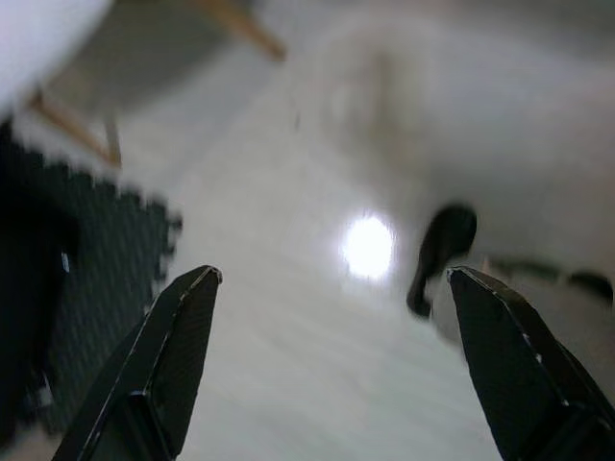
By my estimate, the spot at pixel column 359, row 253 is 62.8 centimetres from the camera.
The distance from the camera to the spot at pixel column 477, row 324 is 9.8 centimetres.
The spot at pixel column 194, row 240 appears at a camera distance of 70.8 centimetres.
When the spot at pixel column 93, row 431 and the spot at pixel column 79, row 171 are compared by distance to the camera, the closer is the spot at pixel column 93, row 431.
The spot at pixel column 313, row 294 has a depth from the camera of 65.0 centimetres.
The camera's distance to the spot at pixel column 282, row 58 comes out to 64.6 centimetres.
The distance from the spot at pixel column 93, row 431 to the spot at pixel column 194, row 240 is 67.0 centimetres.
